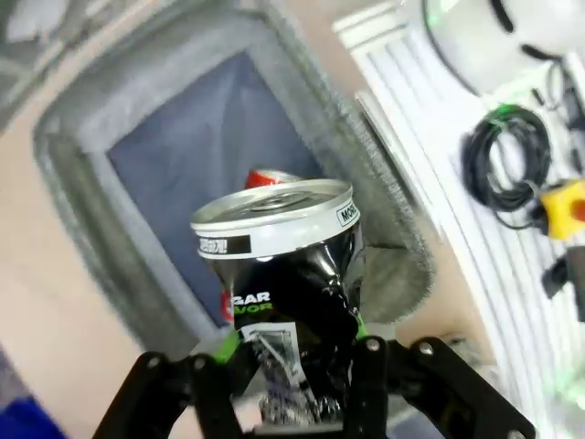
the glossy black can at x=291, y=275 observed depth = 104 millimetres
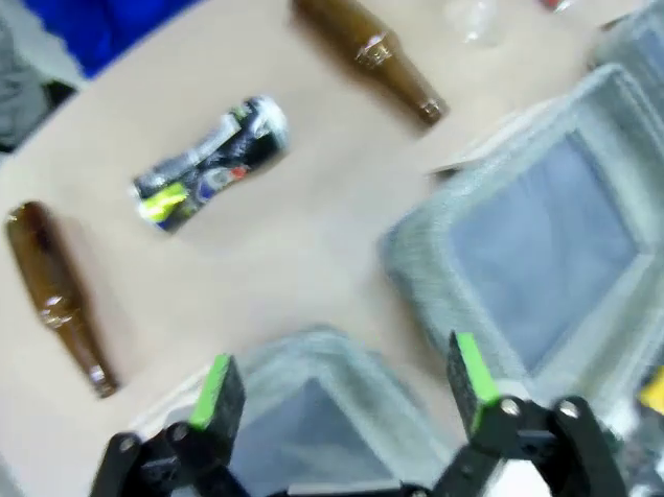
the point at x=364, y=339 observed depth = 309 millimetres
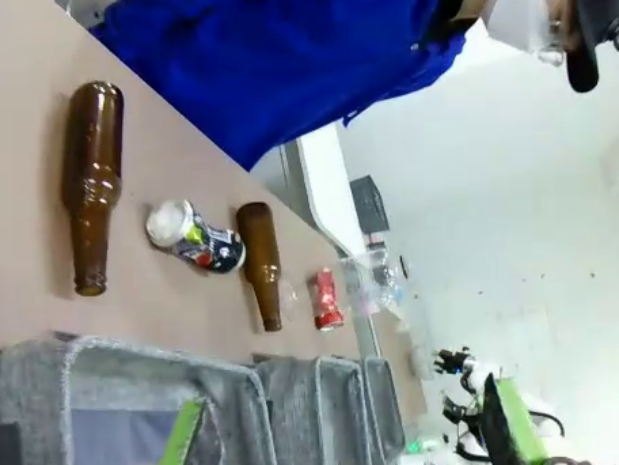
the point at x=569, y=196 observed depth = 3352 millimetres
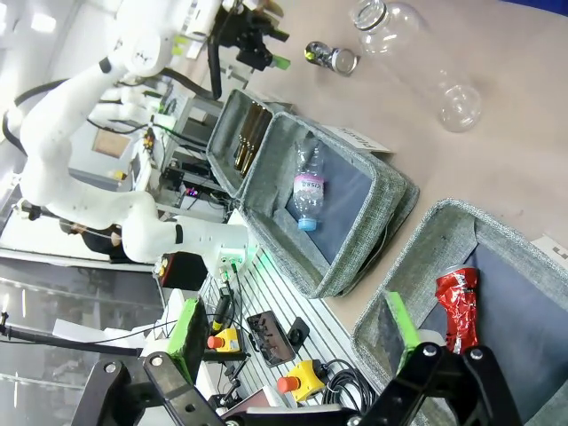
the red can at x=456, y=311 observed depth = 313 millimetres
